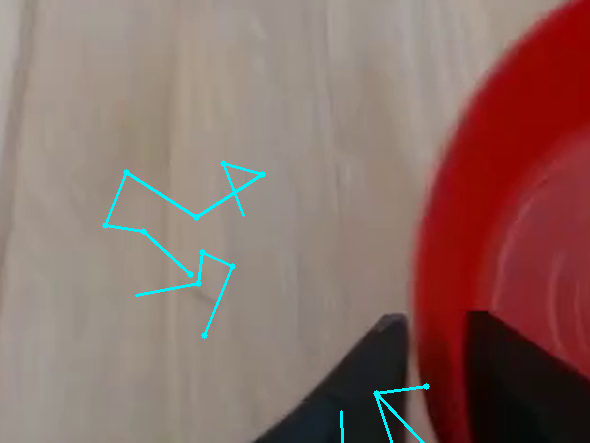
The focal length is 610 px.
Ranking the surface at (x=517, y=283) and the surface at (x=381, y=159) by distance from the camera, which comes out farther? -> The surface at (x=381, y=159) is further away.
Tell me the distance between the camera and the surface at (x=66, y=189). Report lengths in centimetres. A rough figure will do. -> Roughly 18cm.
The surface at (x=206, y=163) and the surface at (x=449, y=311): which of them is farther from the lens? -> The surface at (x=206, y=163), by depth.
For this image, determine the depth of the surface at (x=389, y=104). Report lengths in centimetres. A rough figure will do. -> 17cm, roughly.
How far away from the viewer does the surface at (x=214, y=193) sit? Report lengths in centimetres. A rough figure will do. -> Roughly 17cm.
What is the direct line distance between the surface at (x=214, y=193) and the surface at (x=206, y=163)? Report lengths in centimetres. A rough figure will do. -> That's roughly 1cm.
